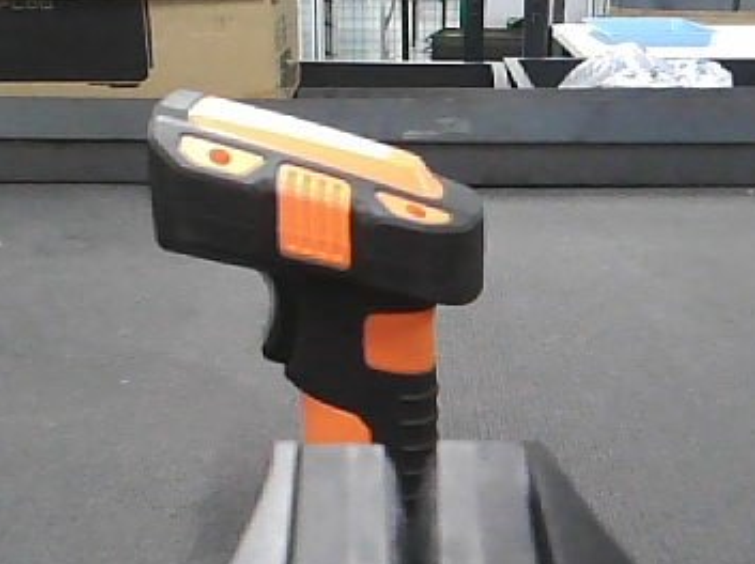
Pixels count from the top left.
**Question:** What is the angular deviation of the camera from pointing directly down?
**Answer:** 70°.

